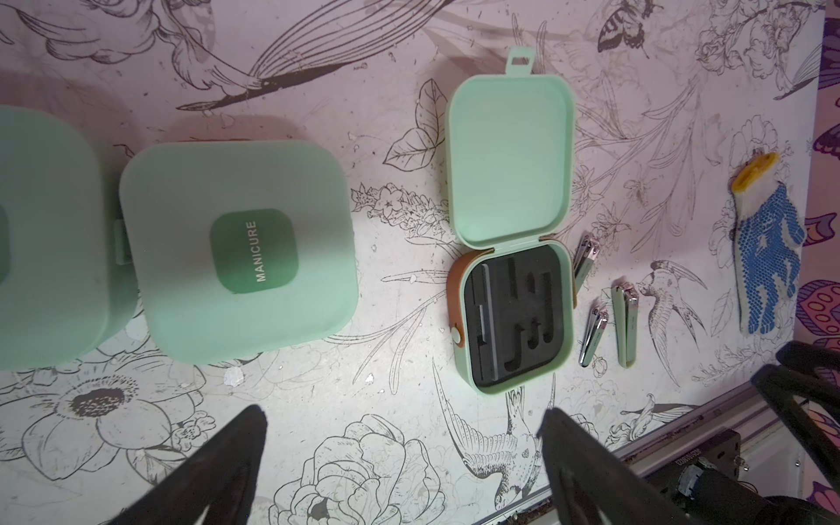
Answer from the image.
In this wrist-cam shot, is the mint-green rounded-square plastic case at (237, 212) on the left or the right side of the fingers?
Left.
In gripper-forward terms, how far away is the mint-green rounded-square plastic case at (237, 212) from the tips in meters?
0.084 meters.
